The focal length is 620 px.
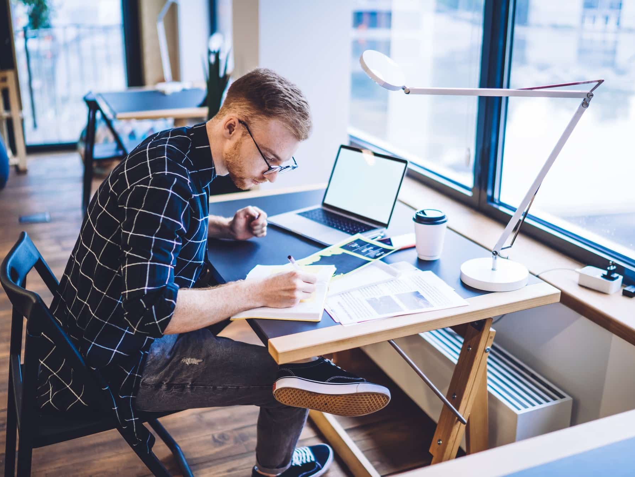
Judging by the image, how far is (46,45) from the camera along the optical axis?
220 inches

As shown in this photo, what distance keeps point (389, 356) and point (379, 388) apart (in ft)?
2.92

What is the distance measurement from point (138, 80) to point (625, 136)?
200 inches

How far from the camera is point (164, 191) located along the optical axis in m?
1.37

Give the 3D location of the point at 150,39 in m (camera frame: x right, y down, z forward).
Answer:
(-1.54, -1.83, 5.74)

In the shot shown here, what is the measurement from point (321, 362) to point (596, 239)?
1.05 meters

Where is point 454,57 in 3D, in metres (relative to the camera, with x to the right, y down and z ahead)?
(0.61, -0.80, 2.72)

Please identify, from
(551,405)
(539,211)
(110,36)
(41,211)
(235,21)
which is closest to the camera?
(551,405)

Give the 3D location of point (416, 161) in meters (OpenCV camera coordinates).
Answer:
(0.48, -0.37, 3.00)

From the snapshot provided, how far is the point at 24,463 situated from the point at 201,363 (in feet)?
1.42

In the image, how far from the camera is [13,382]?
1.51m

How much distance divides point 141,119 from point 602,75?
2.66 m

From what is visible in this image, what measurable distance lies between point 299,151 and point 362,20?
92 cm

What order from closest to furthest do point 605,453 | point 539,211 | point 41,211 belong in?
point 605,453, point 539,211, point 41,211

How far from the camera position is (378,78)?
1.50 meters

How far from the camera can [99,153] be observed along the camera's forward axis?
4.01m

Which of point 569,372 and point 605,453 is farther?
point 569,372

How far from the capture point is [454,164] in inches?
108

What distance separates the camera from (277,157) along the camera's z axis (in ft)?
5.07

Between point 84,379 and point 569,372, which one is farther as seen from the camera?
point 569,372

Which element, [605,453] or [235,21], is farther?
[235,21]

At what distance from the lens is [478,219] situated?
2387 millimetres

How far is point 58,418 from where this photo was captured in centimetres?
146
